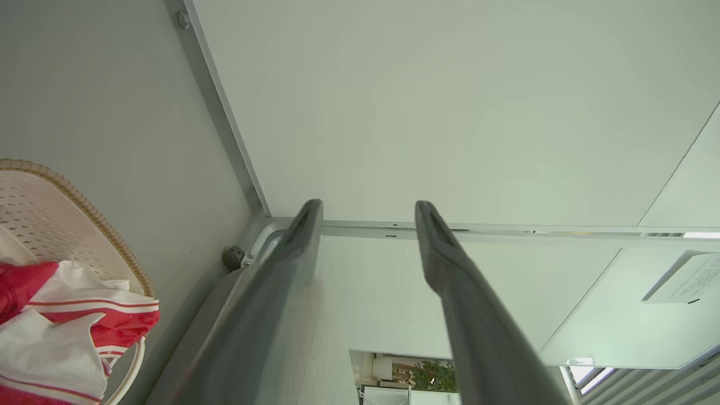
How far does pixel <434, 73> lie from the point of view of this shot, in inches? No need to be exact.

Approx. 23 inches.

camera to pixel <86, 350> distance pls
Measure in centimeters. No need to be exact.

Approx. 28 centimeters.

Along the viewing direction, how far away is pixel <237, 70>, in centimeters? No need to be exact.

Approx. 62 centimeters.

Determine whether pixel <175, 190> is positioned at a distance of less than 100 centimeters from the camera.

Yes.

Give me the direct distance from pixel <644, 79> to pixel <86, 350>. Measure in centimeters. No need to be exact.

Approx. 99 centimeters.

